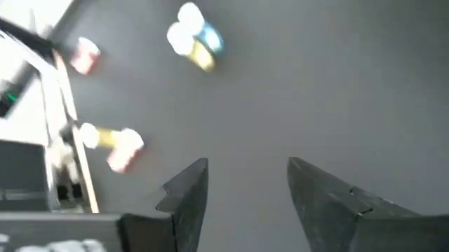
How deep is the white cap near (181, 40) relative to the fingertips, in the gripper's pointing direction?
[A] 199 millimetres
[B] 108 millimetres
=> [A] 199 millimetres
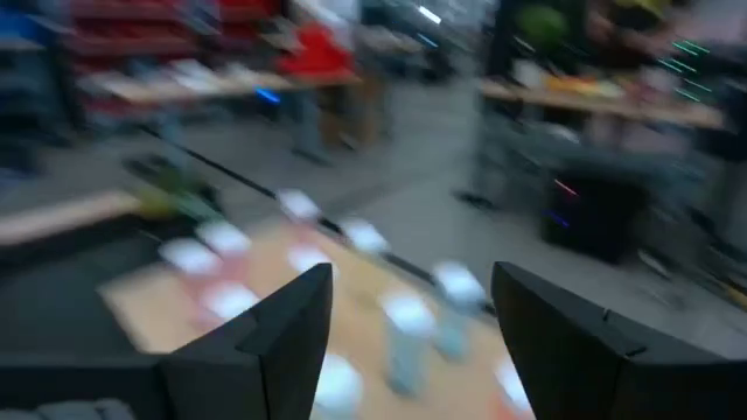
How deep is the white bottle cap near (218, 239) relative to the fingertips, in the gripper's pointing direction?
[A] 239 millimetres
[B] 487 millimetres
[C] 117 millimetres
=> [A] 239 millimetres
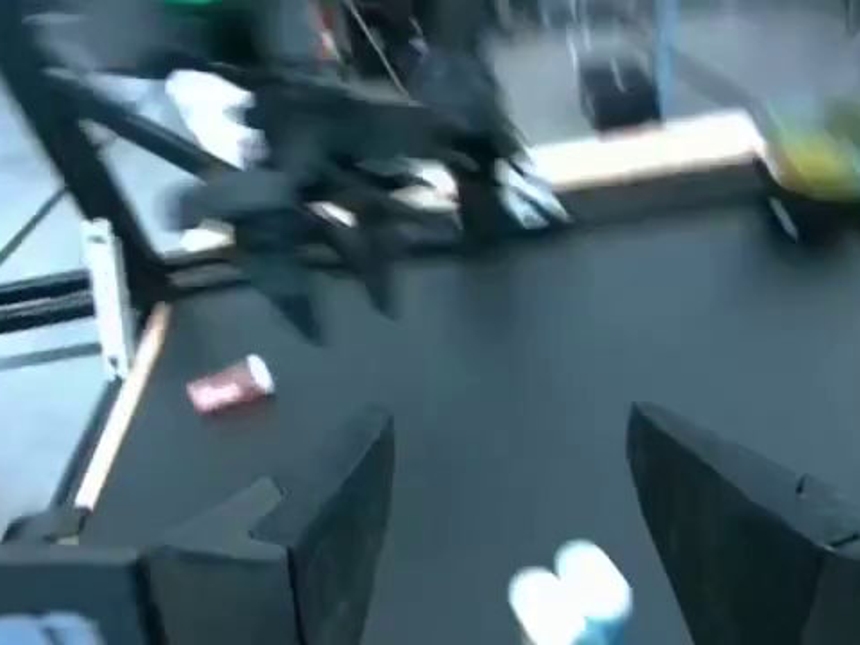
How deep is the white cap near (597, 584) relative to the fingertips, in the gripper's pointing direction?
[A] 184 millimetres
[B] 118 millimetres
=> [B] 118 millimetres
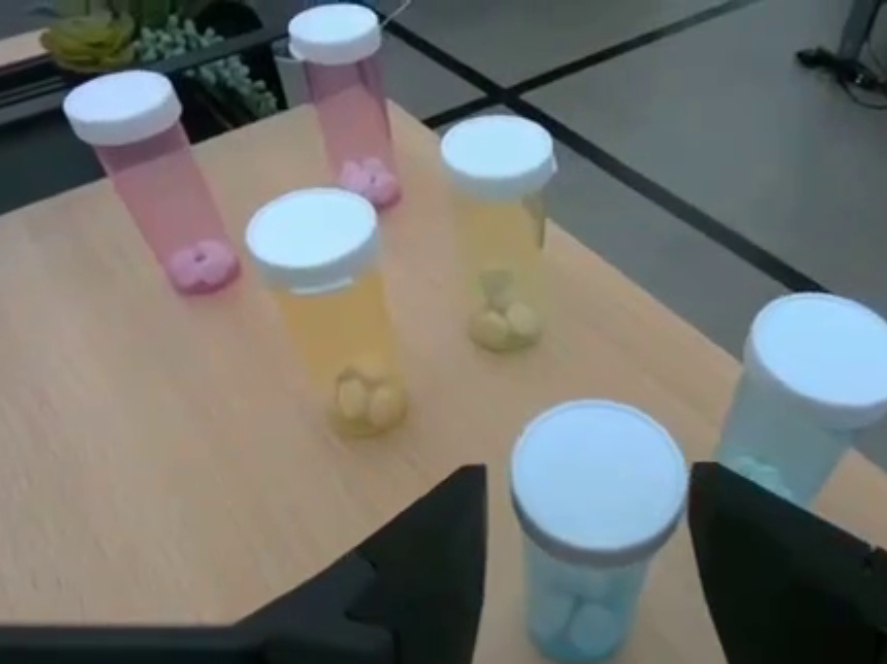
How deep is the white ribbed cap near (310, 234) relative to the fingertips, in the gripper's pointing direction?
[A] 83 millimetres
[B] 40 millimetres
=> [B] 40 millimetres
